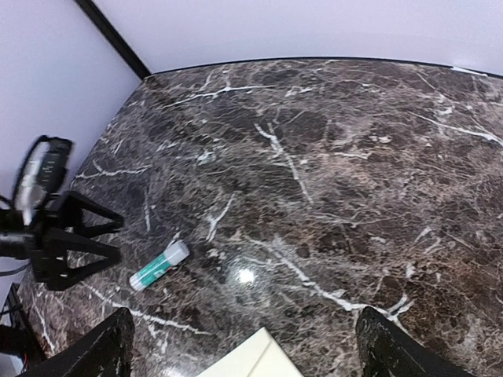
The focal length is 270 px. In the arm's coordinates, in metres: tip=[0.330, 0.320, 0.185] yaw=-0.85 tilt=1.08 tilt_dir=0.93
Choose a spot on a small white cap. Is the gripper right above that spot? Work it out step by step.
Small white cap: pixel (177, 251)
Where the gripper would land: (313, 336)
Offset right in the image ≈ -0.155 m
Offset up in the image ≈ 0.107 m
Image right, in the arm's axes = (cos(yaw), sin(yaw)) = (cos(-0.85), sin(-0.85)) = (0.660, -0.751)
Image up, in the arm's axes = (-sin(yaw), cos(yaw)) = (0.751, 0.660)
Move = offset right × image right + offset up × image up = -0.155 × (0.660, -0.751) + 0.107 × (0.751, 0.660) = (-0.022, 0.187) m
New position = tip + move = (0.330, 0.320) + (-0.022, 0.187) = (0.308, 0.507) m
Distance to move = √((-0.022)² + 0.187²) = 0.188 m
Lined up (within 0.02 m)? 0.188 ≥ 0.02, so no
